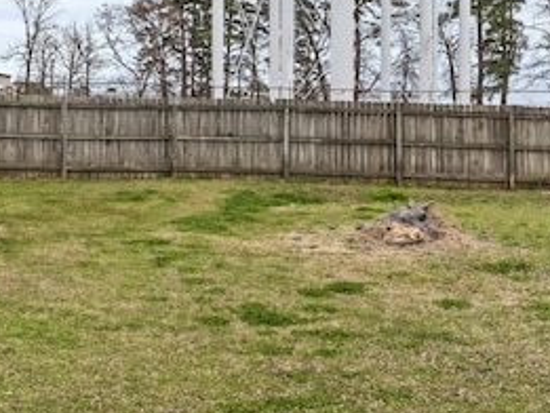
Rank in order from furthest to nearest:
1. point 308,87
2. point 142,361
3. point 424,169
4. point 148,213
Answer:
point 308,87
point 424,169
point 148,213
point 142,361

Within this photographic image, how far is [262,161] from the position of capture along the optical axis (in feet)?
54.2

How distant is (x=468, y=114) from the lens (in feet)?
52.4

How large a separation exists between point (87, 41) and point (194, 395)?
101ft

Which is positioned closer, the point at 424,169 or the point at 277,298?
the point at 277,298

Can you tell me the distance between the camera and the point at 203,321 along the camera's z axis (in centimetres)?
628

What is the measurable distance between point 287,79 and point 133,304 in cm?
1033

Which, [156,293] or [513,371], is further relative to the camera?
[156,293]

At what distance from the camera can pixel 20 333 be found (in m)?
5.82

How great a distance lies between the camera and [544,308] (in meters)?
6.80

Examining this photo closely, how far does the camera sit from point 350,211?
42.0ft

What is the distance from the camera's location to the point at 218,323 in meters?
6.23

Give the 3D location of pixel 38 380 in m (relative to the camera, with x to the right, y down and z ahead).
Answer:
(-1.33, 0.98, 4.86)

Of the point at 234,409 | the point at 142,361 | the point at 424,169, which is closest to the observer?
the point at 234,409

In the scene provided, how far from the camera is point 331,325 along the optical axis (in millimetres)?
6248

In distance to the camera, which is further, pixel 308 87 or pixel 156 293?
pixel 308 87

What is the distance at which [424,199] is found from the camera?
14485 millimetres

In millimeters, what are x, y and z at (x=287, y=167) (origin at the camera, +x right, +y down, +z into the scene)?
(244, -771, 16468)

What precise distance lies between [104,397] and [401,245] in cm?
562

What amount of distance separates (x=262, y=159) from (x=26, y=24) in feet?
64.3

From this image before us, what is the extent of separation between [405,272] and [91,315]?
3222 millimetres

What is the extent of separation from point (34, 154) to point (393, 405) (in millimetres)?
13448

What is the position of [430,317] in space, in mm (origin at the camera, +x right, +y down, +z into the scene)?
(1180, 828, 6530)
